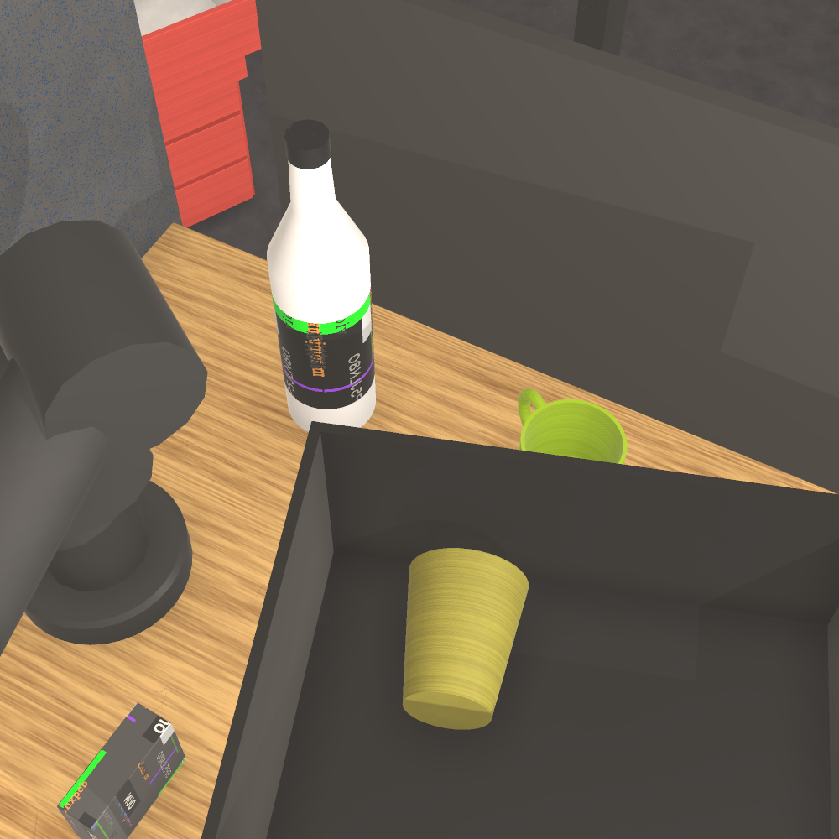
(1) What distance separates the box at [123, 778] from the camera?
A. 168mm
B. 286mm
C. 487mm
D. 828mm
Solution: D.
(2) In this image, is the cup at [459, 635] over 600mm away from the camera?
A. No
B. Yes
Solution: B.
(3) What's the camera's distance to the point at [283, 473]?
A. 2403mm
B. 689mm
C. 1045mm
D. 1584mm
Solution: C.
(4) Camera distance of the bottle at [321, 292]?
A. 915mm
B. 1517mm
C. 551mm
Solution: A.
